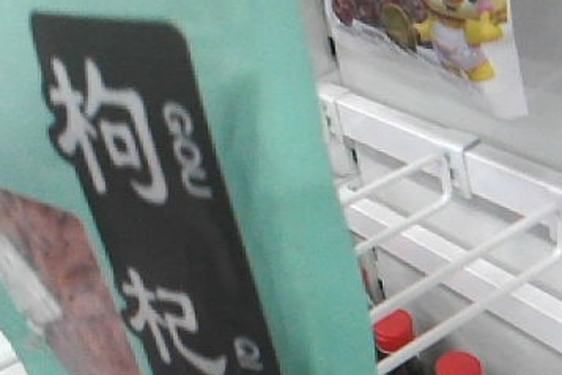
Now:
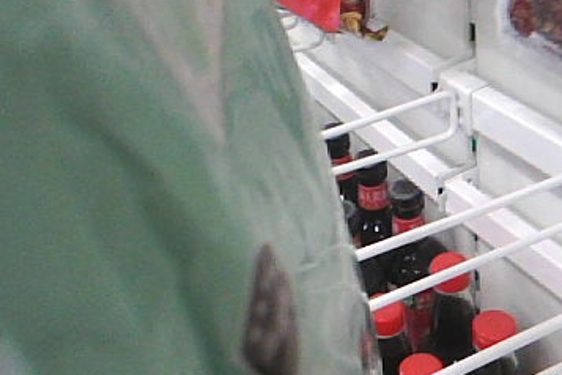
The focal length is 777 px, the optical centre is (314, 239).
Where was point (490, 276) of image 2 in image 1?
[388, 280]
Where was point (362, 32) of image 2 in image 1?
hidden
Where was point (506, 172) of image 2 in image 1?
[383, 174]
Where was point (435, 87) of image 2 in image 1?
hidden
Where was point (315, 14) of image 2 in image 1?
hidden
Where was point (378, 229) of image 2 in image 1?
hidden
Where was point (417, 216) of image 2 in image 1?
hidden
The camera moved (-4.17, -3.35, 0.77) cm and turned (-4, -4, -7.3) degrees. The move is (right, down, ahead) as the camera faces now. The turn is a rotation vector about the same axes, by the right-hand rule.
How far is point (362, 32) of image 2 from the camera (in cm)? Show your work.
Same point in image 1: hidden, so can't triangulate
Depth by eye ≈ 57.9 cm
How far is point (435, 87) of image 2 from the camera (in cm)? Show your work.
Same point in image 1: hidden, so can't triangulate
Depth by eye ≈ 61.5 cm
